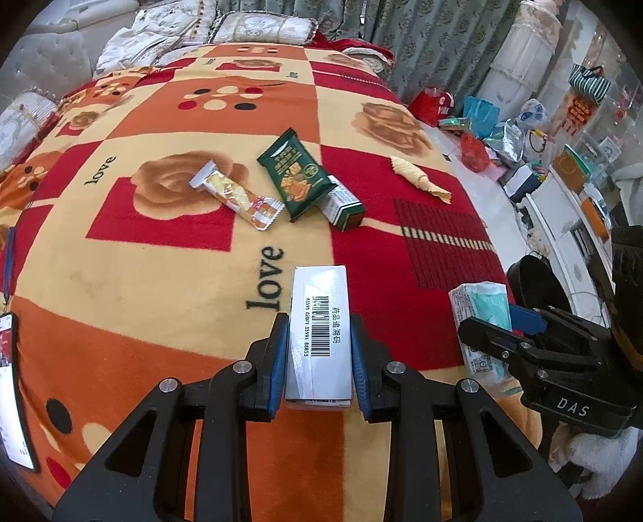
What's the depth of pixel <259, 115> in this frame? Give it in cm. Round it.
Around 31 centimetres.
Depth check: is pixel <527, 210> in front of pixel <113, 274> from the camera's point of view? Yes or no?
No.
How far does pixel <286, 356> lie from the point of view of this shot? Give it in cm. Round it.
Close to 10 centimetres.
